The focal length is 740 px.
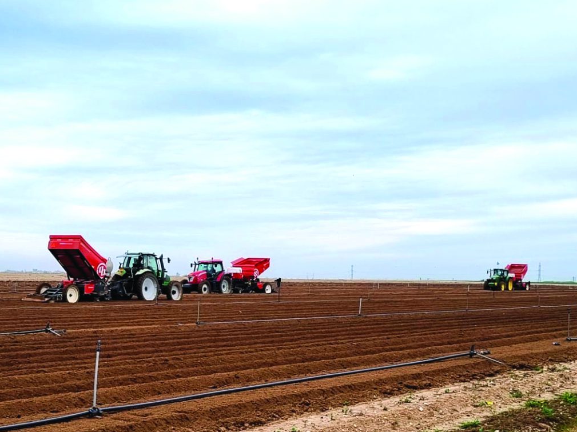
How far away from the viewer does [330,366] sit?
15.7m

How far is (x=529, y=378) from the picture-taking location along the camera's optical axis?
52.5 feet

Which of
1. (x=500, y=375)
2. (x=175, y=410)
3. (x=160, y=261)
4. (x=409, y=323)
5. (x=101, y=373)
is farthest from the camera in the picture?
(x=160, y=261)

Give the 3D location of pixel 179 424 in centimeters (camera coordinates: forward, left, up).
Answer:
(1021, 154, -295)

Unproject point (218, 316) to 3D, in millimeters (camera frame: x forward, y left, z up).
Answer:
(26955, 2561, -3714)

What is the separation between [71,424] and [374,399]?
5425 mm

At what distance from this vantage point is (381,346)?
1926 centimetres

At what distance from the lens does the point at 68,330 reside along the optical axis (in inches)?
801

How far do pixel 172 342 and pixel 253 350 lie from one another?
234 cm

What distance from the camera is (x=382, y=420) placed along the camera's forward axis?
37.3ft

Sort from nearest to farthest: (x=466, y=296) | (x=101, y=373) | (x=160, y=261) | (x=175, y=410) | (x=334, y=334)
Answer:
(x=175, y=410)
(x=101, y=373)
(x=334, y=334)
(x=160, y=261)
(x=466, y=296)

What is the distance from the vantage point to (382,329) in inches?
950

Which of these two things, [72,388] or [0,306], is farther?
[0,306]

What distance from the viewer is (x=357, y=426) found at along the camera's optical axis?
10.9m

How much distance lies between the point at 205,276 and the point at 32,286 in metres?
16.9

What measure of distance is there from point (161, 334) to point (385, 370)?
7.03 m

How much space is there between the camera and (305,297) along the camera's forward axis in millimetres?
45768

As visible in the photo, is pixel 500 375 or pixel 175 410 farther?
pixel 500 375

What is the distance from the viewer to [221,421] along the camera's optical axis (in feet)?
34.8

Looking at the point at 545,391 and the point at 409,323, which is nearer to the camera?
the point at 545,391

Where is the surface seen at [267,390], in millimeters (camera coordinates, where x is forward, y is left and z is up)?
(12730, 357, -3033)

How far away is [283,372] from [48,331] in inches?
314

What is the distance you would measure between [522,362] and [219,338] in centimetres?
761
